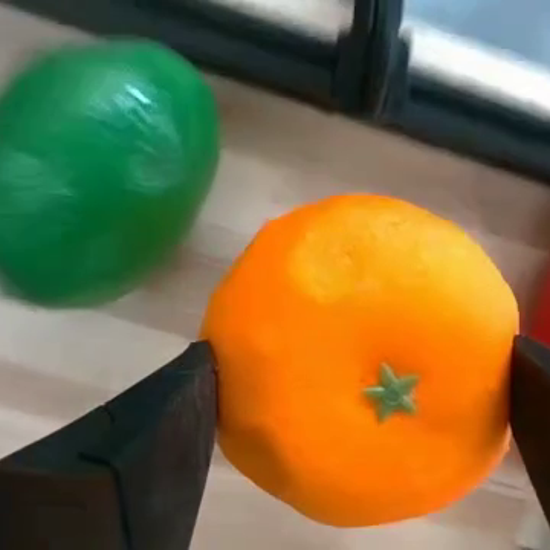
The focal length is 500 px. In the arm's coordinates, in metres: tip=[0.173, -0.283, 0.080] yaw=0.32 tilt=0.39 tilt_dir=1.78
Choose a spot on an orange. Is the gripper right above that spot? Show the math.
Orange: at (361, 359)
Where the gripper would land: (364, 358)
Error right in the picture ~ -0.003 m
Error up in the picture ~ 0.002 m
Picture right, in the arm's axes = (cos(yaw), sin(yaw)) = (cos(0.32), sin(0.32)) = (0.949, 0.315)
Picture up, in the arm's axes = (-sin(yaw), cos(yaw)) = (-0.315, 0.949)
Move = error right * picture right + error up * picture up = -0.003 * (0.949, 0.315) + 0.002 * (-0.315, 0.949) = (-0.003, 0.001) m
Target = tip + move = (0.173, -0.283) + (-0.003, 0.001) = (0.170, -0.282) m
Distance to move = sqrt((-0.003)**2 + 0.001**2) = 0.003 m
Lined up (within 0.02 m)? 0.003 < 0.02, so yes
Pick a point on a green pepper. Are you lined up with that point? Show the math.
Green pepper: at (86, 168)
Where the gripper would land: (364, 358)
Error right in the picture ~ -0.072 m
Error up in the picture ~ 0.047 m
Picture right, in the arm's axes = (cos(yaw), sin(yaw)) = (cos(0.32), sin(0.32)) = (0.949, 0.315)
Picture up, in the arm's axes = (-sin(yaw), cos(yaw)) = (-0.315, 0.949)
Move = error right * picture right + error up * picture up = -0.072 * (0.949, 0.315) + 0.047 * (-0.315, 0.949) = (-0.083, 0.022) m
Target = tip + move = (0.173, -0.283) + (-0.083, 0.022) = (0.090, -0.261) m
Distance to move = sqrt((-0.083)**2 + 0.022**2) = 0.086 m
Lined up (within 0.02 m)? 0.086 >= 0.02, so no
